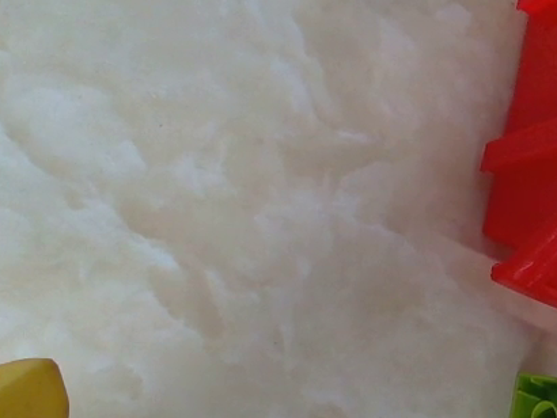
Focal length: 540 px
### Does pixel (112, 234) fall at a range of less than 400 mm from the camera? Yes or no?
yes

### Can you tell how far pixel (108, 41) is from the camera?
180 mm

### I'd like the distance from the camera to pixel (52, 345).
160 mm

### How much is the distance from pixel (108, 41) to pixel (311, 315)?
115 mm

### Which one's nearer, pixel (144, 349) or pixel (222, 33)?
pixel (144, 349)

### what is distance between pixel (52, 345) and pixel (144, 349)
26 mm

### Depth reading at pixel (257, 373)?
179 mm

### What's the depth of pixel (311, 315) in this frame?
189 mm

